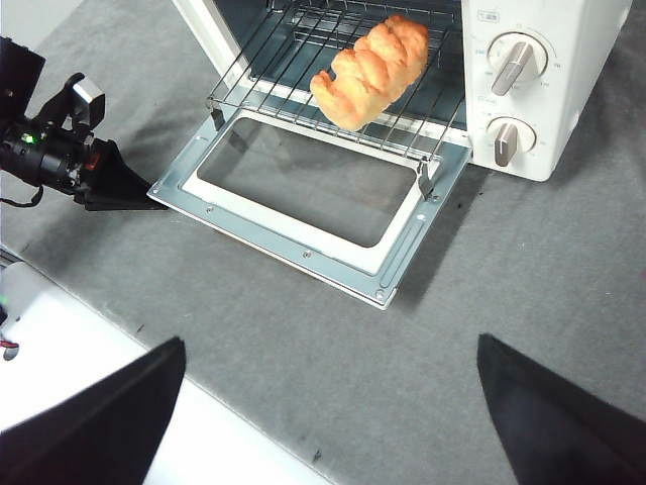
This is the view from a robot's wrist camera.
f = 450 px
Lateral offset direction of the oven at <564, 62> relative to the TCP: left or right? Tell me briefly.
Right, I think.
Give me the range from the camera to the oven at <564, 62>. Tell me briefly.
Maybe 27.1cm.
